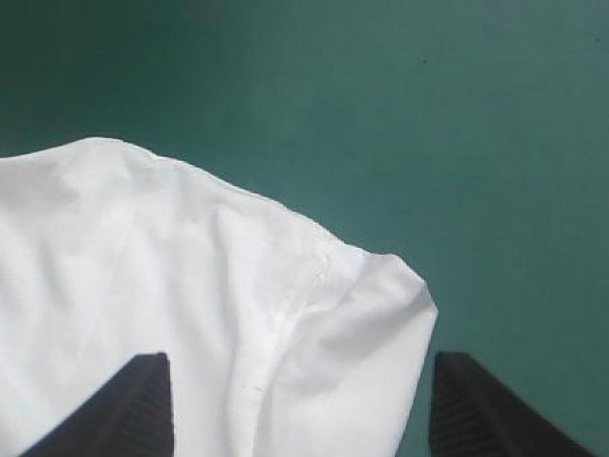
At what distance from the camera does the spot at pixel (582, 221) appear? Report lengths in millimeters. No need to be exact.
443
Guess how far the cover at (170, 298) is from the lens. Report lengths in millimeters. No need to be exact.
401
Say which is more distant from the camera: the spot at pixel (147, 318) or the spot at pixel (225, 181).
spot at pixel (225, 181)
